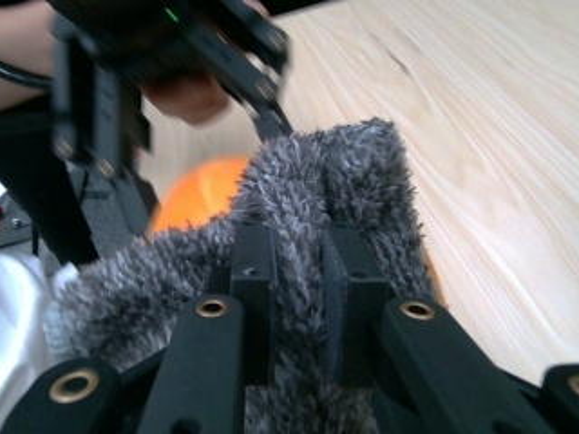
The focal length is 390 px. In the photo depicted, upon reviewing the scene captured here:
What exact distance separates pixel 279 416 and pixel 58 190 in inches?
18.83

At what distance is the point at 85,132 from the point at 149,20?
0.06 metres

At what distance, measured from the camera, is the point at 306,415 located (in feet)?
0.29

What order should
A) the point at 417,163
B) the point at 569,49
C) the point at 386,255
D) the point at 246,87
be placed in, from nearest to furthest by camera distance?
1. the point at 386,255
2. the point at 246,87
3. the point at 417,163
4. the point at 569,49

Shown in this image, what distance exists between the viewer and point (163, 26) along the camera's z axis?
174mm

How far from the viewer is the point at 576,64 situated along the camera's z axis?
352mm

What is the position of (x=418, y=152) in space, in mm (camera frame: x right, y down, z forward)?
(98, -49, 310)

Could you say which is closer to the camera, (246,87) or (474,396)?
(474,396)

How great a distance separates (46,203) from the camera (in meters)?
0.47

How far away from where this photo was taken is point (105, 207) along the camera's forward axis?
1.33 meters

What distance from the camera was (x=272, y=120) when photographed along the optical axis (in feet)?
0.55

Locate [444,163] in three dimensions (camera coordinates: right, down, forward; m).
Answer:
(0.112, -0.039, 0.298)

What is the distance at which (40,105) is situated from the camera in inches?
13.53

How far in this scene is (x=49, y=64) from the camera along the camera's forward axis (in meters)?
0.30

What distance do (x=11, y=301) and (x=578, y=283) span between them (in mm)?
397

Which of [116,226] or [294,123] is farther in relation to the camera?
[116,226]

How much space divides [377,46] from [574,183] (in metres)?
0.24
